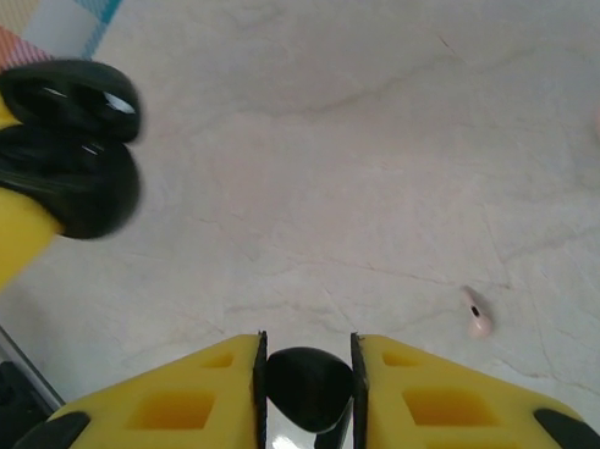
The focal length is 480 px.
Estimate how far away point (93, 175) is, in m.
0.128
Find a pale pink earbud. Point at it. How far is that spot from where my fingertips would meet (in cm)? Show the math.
Where the fingertips would meet: at (308, 360), depth ≈ 9.3 cm
Pale pink earbud: at (482, 325), depth ≈ 30.8 cm
Forward = object depth − fingertip depth = 30.8 − 9.3 = 21.5 cm
Right of the fingertips ≈ 11.5 cm
Down from the fingertips ≈ 5.9 cm
Straight-line distance = √(forward² + right² + down²) = √(21.5² + 11.5² + 5.9²) = 25.1 cm
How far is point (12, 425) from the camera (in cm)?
45.8
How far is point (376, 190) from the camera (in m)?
0.383
